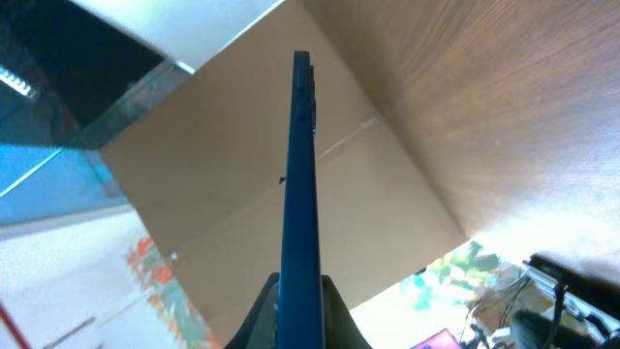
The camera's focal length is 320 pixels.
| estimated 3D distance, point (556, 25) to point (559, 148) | 116 millimetres |
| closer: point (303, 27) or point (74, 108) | point (303, 27) |
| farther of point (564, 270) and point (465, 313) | point (465, 313) |
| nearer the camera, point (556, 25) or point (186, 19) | point (556, 25) |
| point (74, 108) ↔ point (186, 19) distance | 520 millimetres |
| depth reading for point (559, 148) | 268 millimetres |
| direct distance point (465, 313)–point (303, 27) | 2193 millimetres |
